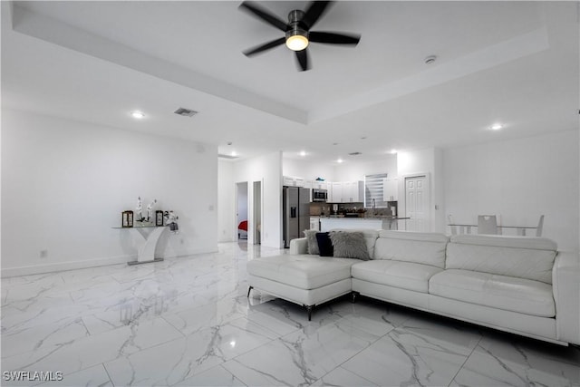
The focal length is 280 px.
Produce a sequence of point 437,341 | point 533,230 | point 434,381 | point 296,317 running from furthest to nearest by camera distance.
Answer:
point 533,230 > point 296,317 > point 437,341 > point 434,381

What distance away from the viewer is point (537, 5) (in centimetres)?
244

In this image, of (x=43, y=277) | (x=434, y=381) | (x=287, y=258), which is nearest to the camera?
(x=434, y=381)

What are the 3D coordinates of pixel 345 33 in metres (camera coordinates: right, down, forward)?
(0.50, -1.44, 2.55)

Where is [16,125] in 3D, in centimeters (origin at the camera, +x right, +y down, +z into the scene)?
(-449, -112, 466)

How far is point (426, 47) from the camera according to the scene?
309cm

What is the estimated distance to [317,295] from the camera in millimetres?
2900

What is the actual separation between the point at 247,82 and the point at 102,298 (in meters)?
3.34

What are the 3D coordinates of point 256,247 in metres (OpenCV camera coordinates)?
(-0.91, 1.50, 7.83)

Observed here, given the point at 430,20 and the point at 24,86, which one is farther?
the point at 24,86

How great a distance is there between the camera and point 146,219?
5.76 metres

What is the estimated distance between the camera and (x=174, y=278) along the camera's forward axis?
4449mm

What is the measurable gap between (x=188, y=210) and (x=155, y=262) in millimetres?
1354

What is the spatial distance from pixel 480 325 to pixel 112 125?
6.37 m

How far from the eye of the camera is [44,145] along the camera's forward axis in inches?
193

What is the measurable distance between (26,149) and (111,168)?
1.23 metres

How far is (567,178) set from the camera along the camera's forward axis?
5.84m

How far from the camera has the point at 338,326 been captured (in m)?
2.67

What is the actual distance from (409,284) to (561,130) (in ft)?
18.9

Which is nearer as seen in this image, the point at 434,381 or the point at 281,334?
the point at 434,381

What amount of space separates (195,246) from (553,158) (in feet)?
26.5

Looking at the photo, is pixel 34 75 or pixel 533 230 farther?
pixel 533 230

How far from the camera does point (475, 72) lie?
3.21 meters
